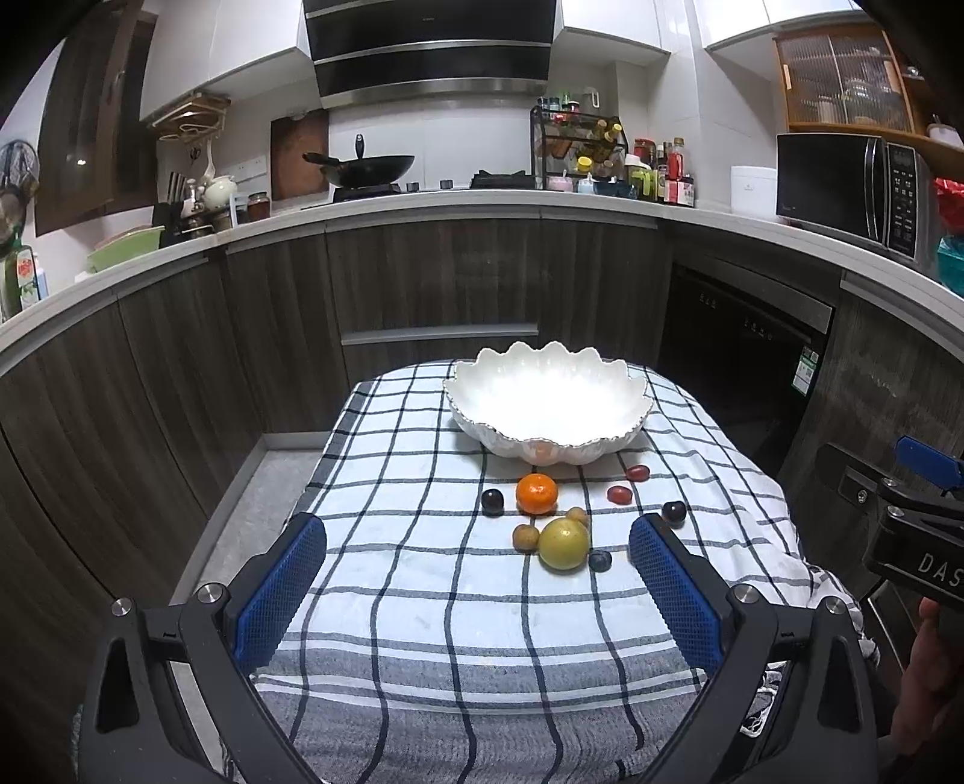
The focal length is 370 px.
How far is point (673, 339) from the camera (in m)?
0.97
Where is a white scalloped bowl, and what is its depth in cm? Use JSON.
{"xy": [543, 406], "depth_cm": 55.7}
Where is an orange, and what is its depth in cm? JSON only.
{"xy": [537, 494], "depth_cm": 36.6}
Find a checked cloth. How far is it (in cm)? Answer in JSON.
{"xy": [433, 654], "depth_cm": 24.4}
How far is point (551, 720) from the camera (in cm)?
20.4
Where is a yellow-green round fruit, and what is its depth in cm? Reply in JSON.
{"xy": [564, 540], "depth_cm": 30.0}
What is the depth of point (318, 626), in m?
0.26
